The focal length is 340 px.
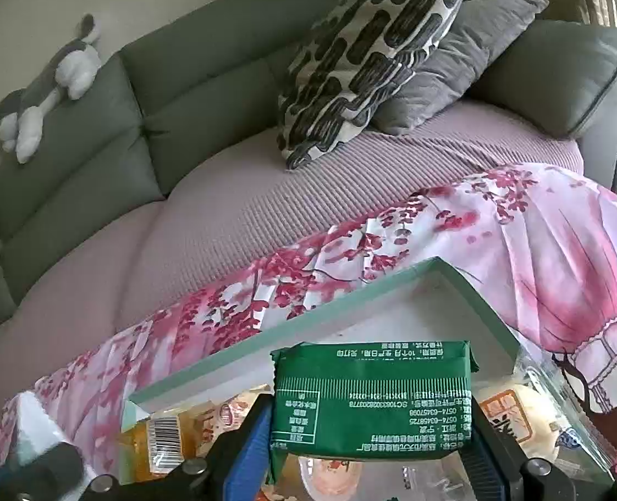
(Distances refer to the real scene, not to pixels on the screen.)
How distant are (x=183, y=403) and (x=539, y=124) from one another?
0.599 meters

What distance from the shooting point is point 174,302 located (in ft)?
1.312

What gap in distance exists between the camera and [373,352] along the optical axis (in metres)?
0.110

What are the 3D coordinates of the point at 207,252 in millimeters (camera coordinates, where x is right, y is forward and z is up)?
(-137, 446, 0)

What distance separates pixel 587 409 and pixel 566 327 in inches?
2.50

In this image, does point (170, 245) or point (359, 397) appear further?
point (170, 245)

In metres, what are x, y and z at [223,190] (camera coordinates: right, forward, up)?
(-0.147, 0.567, 0.106)

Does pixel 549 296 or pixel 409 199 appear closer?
pixel 549 296

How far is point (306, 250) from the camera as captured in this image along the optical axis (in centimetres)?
35.5

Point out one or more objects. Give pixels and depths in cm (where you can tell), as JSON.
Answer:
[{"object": "pink cartoon cloth", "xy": [604, 308], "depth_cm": 17.1}, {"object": "plush toy", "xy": [49, 88]}, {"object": "bread packet", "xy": [522, 418], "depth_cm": 10.7}]

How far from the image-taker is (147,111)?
89.7 cm

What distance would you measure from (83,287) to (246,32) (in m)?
0.776

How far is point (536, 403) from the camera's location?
0.359 ft

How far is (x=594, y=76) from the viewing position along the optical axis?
33.7 cm

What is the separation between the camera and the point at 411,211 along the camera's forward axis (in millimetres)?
342

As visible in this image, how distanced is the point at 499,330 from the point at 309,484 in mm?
144

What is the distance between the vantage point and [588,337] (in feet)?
0.535

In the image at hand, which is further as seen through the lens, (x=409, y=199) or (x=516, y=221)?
(x=409, y=199)
